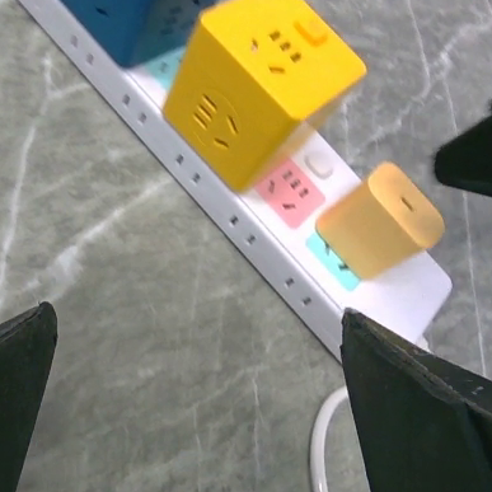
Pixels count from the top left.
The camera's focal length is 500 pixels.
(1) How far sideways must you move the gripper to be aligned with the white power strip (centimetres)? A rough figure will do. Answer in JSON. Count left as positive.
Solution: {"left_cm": -3}
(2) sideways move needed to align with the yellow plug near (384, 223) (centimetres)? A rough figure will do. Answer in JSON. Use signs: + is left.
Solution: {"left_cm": -8}
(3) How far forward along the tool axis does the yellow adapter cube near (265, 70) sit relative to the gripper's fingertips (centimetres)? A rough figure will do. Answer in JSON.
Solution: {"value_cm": 10}
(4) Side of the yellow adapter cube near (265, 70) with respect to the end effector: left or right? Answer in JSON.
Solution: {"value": "right"}
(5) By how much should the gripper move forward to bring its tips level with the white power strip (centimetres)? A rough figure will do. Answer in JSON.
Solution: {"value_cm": 8}
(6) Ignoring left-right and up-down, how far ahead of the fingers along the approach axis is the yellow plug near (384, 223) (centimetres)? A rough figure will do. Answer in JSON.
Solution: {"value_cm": 8}
